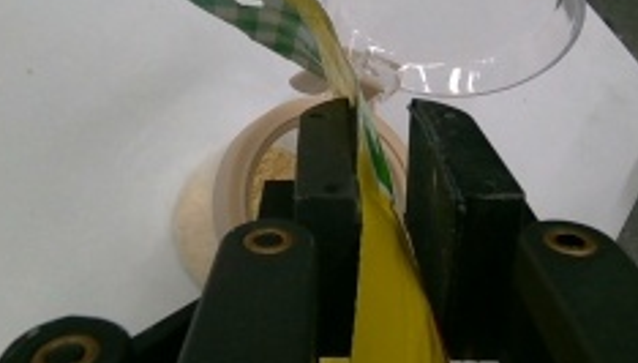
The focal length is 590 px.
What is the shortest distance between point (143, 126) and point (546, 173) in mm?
254

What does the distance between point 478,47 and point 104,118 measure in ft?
0.565

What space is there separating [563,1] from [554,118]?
9.27 inches

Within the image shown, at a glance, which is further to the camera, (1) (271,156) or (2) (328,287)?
(1) (271,156)

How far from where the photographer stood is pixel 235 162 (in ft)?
0.669

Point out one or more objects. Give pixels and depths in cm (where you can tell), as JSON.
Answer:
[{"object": "yellow snack bag", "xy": [393, 358]}, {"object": "tape roll", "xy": [222, 195], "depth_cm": 20.3}]

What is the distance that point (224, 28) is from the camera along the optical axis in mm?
307

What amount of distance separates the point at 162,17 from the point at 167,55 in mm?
20

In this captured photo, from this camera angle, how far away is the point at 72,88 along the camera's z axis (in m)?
0.272

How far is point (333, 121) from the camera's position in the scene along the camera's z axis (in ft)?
0.364

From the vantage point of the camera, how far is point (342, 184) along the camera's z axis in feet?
0.279

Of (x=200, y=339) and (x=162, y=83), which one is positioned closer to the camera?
(x=200, y=339)

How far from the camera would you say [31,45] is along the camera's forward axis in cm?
26.7

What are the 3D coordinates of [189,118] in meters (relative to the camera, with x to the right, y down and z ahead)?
(-0.064, -0.031, 0.293)

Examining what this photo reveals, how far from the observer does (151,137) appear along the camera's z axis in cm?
28.3

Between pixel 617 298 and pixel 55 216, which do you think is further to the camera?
pixel 55 216

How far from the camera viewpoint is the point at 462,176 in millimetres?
83

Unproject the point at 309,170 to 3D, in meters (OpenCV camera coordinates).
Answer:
(-0.001, -0.002, 0.089)
